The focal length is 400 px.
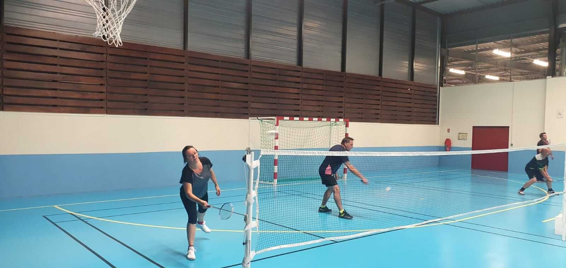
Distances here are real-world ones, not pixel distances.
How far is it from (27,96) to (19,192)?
2608mm

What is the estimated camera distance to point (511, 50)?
1947 cm

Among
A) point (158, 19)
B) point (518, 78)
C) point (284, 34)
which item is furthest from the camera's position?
point (518, 78)

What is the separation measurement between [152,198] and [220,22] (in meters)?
7.02

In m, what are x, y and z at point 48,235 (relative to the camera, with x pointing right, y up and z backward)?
(-4.16, -1.80, -7.02)

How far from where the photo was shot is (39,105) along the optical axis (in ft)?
36.2

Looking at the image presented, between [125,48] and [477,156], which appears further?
[477,156]

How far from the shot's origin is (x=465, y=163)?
70.1 ft

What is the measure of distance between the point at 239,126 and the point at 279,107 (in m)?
2.00

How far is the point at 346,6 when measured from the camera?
704 inches

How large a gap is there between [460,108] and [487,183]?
711 cm

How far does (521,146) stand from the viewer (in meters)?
18.7

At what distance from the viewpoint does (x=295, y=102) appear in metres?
16.3

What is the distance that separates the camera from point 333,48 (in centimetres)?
1767

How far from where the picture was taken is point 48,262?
5.62 metres

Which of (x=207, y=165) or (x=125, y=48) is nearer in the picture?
(x=207, y=165)

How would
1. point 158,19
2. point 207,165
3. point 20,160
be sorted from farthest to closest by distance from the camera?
point 158,19 → point 20,160 → point 207,165

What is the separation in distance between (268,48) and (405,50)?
8433 millimetres

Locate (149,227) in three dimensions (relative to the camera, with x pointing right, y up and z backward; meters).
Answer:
(-2.61, -1.83, -7.71)

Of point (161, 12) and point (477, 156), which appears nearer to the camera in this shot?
point (161, 12)

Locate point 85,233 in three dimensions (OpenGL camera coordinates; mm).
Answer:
(-3584, -1806, -7180)

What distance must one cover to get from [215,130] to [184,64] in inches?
99.6

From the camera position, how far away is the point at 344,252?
6355 millimetres
